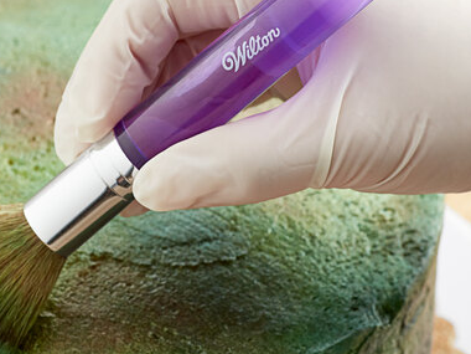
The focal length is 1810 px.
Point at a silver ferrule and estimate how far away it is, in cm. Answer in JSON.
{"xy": [82, 196], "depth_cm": 43.9}
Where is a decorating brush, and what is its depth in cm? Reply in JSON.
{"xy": [97, 184], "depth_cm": 43.8}
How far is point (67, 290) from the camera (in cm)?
47.7
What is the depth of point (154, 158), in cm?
43.5
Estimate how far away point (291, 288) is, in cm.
48.2
